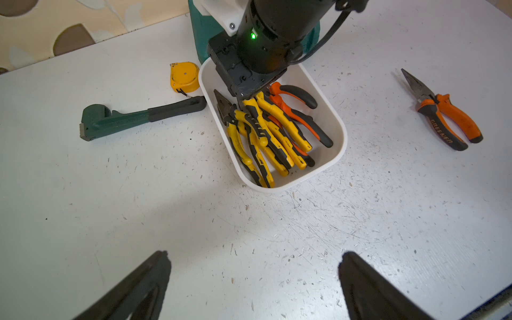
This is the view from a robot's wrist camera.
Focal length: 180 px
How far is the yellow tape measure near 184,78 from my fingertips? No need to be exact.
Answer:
35 cm
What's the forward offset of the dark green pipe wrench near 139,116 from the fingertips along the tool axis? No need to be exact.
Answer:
26 cm
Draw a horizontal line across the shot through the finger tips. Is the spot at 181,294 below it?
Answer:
yes
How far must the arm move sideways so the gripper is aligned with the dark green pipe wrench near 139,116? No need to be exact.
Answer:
left: 21 cm
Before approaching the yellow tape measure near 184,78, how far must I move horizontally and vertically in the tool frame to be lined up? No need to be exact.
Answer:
left: 14 cm; up: 6 cm
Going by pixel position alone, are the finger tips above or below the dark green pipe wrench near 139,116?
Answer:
below
